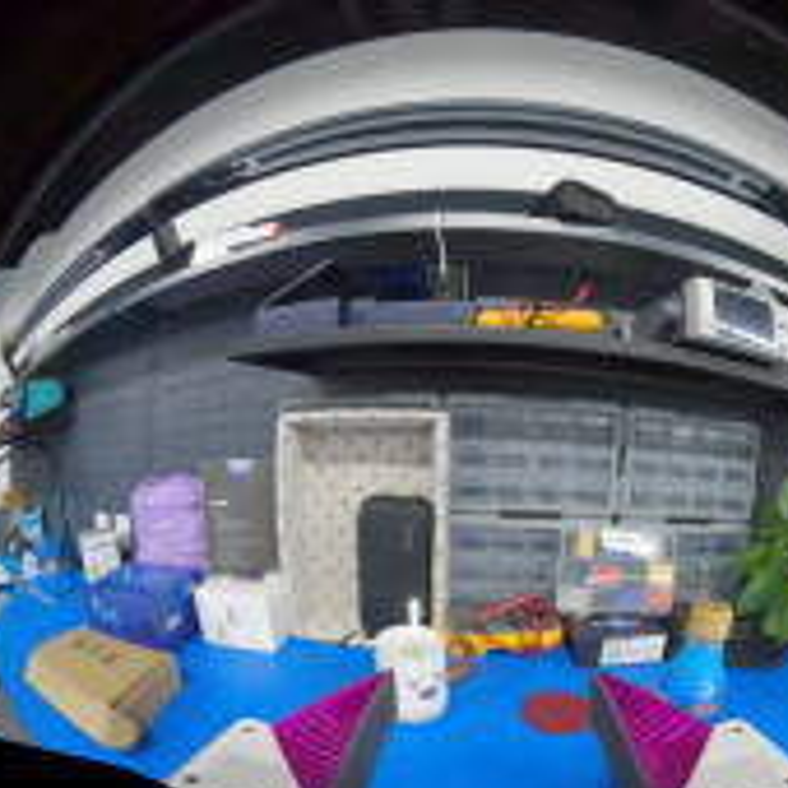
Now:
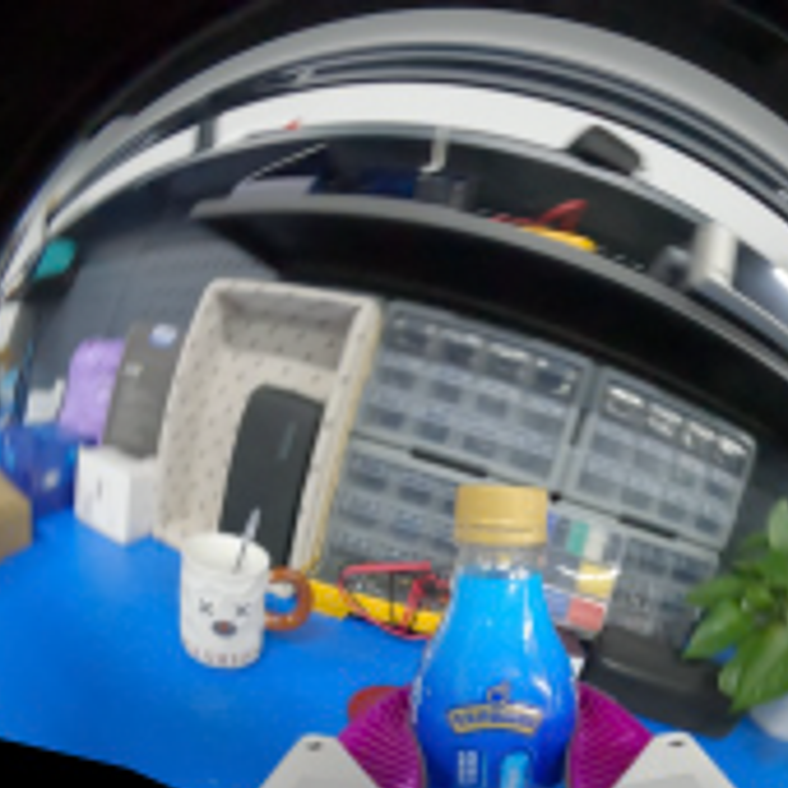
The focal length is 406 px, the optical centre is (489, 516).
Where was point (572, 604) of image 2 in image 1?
[647, 595]
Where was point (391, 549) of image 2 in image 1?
[502, 591]
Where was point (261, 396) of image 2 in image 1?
[371, 505]
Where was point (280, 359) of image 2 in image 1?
[366, 465]
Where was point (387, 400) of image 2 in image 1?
[469, 479]
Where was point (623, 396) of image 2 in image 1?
[649, 426]
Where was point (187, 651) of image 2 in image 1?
[400, 719]
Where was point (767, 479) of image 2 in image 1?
[775, 442]
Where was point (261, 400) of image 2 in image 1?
[373, 509]
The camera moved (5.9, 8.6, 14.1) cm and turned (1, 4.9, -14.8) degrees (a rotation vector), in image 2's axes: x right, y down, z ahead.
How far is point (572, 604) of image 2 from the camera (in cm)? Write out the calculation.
Match in image 1: (647, 595)
Lens distortion: too large to triangulate
Estimated depth ≈ 48.3 cm
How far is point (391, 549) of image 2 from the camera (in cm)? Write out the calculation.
Match in image 1: (502, 591)
Lens distortion: small
With the camera's turn undone = (502, 591) rotated by (-1, -4.9, 14.8) degrees = (447, 595)
Parallax in x = 447 - 391 = 56 px
Pixels from centre = 447 - 489 = -42 px
Depth = (focal length * move right - pixels from centre * move ahead) / parallax = (406 * 5.9 - (-42) * 14.1) / 56 = (2395.4 - (-592.2)) / 56 = 2987.6 / 56 = 53.4 cm
